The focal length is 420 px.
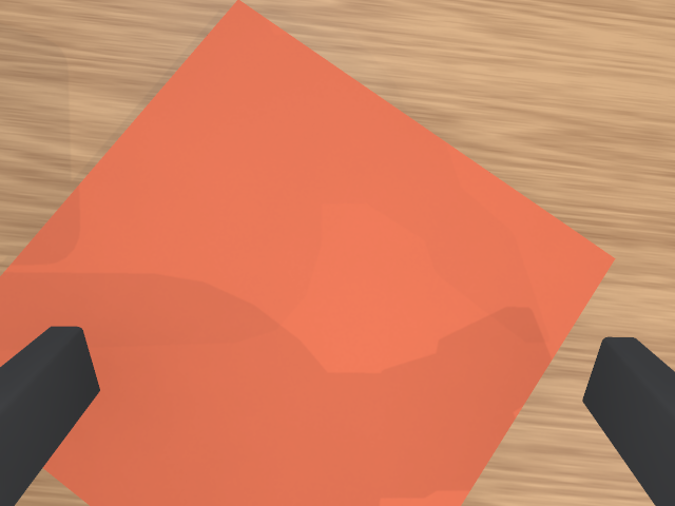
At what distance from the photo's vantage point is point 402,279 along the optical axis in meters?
0.09

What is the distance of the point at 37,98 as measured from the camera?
10.0cm

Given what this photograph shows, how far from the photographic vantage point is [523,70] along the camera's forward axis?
10.5cm

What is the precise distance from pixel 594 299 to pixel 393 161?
2.20 inches

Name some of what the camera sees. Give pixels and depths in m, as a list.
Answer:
- tile [293,293]: 0.087 m

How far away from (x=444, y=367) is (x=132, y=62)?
0.330ft

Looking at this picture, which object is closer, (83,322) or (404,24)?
(83,322)

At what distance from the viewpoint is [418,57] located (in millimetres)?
105

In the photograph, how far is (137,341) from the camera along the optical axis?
8.5 cm

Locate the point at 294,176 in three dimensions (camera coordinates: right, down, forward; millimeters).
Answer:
(-9, -16, 91)

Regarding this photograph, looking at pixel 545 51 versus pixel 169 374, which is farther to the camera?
pixel 545 51

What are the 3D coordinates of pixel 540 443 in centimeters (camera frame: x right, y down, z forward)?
(4.4, 4.1, 9.2)

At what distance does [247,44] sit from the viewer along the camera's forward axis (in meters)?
0.10

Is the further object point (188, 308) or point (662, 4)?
point (662, 4)

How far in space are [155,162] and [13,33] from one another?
5.4 centimetres

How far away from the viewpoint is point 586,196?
3.96 inches

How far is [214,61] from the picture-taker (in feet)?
0.31

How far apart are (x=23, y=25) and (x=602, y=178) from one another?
14.4cm
